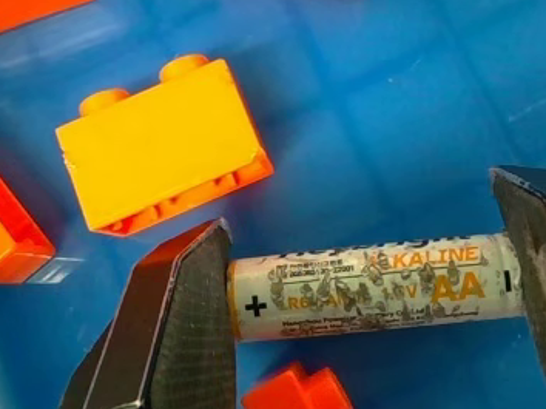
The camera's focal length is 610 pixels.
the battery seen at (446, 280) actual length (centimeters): 4.6
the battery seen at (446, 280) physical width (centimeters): 1.3
